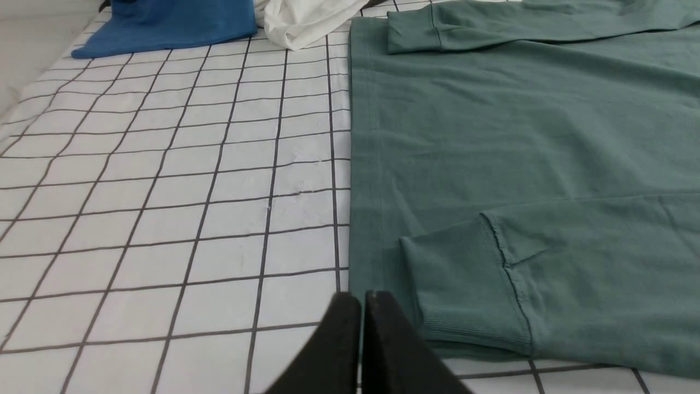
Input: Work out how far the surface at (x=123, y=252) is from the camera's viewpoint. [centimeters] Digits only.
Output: 31.9
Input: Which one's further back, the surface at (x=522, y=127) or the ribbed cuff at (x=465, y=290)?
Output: surface at (x=522, y=127)
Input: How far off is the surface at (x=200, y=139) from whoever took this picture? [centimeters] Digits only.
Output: 41.6
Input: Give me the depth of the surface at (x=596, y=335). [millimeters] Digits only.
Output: 258
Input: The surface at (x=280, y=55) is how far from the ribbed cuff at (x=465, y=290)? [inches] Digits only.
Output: 14.1
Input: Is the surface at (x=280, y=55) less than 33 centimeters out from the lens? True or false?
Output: false
